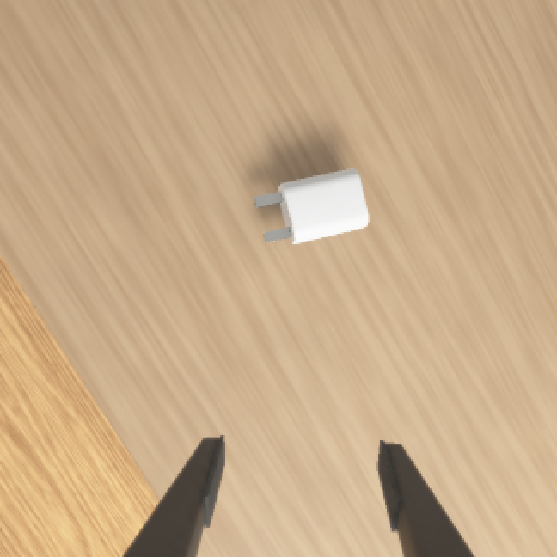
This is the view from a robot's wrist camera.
Q: In which direction and by how much should the end effector translate sideways to align with the plug? Report lengths in centimeters.
A: right: 1.0
Q: Determine the lateral and vertical displacement of the end effector required to align it with the point at <14, 162> in the gripper frame. Report lengths in centimeters.
A: left: 16.5; up: 6.6
Q: Is the point at <370, 28> sitting left or right of the fingertips?
A: right
Q: How far must I push the gripper forward so the fingertips line up with the plug? Report lengths in centimeters. Leave out the unit.
A: 15.8
Q: Robot, how far forward along the gripper's pointing direction is the point at <370, 28> from your fingertips? Report lengths in centimeters. Leave out the unit.
A: 22.6
